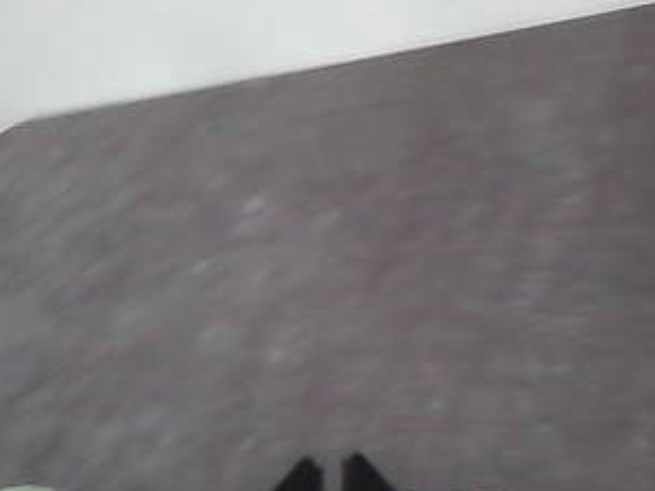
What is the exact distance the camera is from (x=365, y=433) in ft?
1.761

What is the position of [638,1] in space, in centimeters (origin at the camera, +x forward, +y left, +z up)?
(76.1, -23.9, 18.8)

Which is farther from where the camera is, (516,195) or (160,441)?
(516,195)

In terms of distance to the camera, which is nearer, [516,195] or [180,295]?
[516,195]

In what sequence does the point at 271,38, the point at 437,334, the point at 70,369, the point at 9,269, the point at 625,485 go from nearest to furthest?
the point at 625,485
the point at 437,334
the point at 70,369
the point at 9,269
the point at 271,38

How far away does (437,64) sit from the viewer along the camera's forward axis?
81.8cm

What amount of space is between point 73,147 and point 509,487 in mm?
644

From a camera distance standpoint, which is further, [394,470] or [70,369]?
[70,369]

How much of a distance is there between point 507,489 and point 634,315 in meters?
0.124

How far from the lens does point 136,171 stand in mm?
884

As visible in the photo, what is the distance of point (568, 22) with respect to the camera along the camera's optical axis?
2.578 feet

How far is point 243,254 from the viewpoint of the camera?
717 mm

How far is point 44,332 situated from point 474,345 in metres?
0.348

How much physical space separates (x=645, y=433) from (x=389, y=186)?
29.4cm

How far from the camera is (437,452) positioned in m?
0.506

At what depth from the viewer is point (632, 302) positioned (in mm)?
535

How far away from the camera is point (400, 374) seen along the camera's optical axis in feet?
1.838

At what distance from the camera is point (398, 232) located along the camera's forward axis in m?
0.663

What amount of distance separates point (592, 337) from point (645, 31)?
30.8 cm

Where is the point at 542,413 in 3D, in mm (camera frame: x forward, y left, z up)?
(500, -109, -86)

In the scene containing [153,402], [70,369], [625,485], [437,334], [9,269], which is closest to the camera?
[625,485]

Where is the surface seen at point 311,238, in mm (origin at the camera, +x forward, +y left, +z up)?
(698, 12, 5)

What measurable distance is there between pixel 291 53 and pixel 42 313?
328 mm
